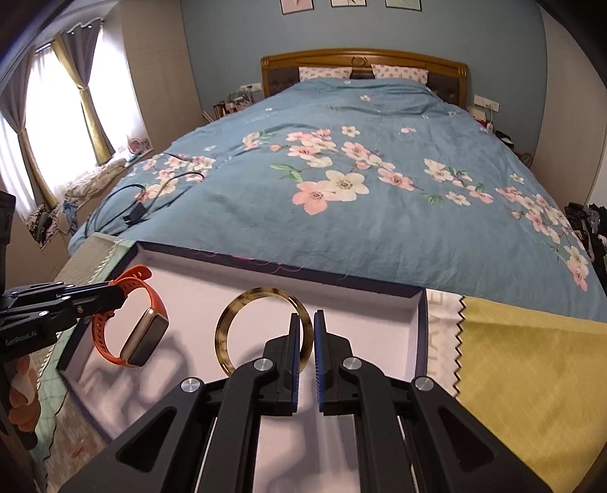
The depth of the spot at pixel 437,83 is 1173 millimeters.
Measured from the camera, the spot at pixel 432,173 is 519 millimeters away.
From the look of it, the spot at pixel 274,64 is 1532 millimeters from the camera.
distance from the spot at pixel 274,64 to the spot at pixel 237,70 is roughly 493 millimeters
Of the spot at pixel 335,119 and the spot at pixel 237,70, the one with the larger depth is the spot at pixel 237,70.
